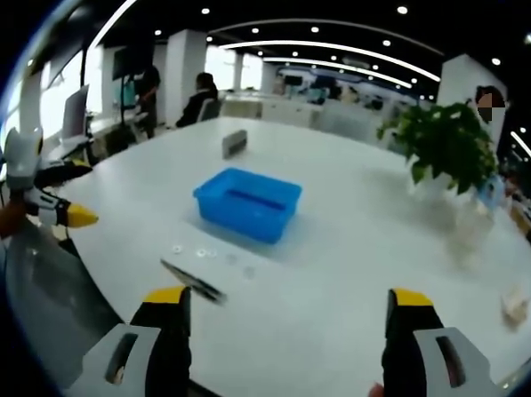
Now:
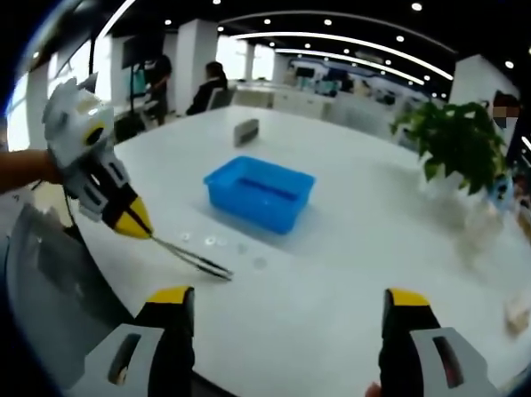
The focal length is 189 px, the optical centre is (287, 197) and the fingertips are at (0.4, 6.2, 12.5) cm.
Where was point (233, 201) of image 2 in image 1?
[222, 212]
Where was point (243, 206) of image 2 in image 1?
[232, 217]
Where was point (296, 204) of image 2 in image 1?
[285, 214]
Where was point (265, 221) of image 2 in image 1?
[254, 231]
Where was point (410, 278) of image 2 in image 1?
[402, 279]
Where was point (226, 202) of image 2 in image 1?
[216, 214]
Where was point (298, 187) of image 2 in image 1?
[286, 197]
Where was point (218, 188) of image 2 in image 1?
[207, 201]
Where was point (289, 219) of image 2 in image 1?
[278, 229]
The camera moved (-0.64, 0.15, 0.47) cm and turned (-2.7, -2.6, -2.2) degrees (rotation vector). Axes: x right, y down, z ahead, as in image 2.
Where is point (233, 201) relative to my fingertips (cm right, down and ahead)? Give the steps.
Match in image 1: (222, 212)
Lens distortion: small
With the camera's turn undone = (222, 212) rotated by (2.7, 2.6, 2.2) degrees = (231, 201)
Parallax in x = 231 - 233 = -2 px, too small to triangulate
Depth ≈ 30.0 cm
Right of the camera ≈ -8.8 cm
Down from the camera ≈ 0.6 cm
Offset = (right, down, depth) - fingertips = (-8.8, 0.6, 30.0) - (0.4, 6.2, 12.5) = (-9.2, -5.6, 17.5) cm
Would closing now pinch that exact spot? no
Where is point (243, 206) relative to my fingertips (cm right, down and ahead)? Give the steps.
Match in image 1: (232, 217)
Lens distortion: small
With the camera's turn undone = (232, 217) rotated by (2.7, 2.6, 2.2) degrees = (241, 206)
Parallax in x = 241 - 243 = -2 px, too small to triangulate
Depth ≈ 29.7 cm
Right of the camera = (x - centre x) · depth / focal length = (243 - 287) · 29.7 / 189 = -6.9 cm
Down from the camera = (y - centre y) · depth / focal length = (206 - 197) · 29.7 / 189 = 1.4 cm
Offset = (right, down, depth) - fingertips = (-6.9, 1.4, 29.7) - (0.4, 6.2, 12.5) = (-7.3, -4.8, 17.2) cm
Would closing now pinch that exact spot? no
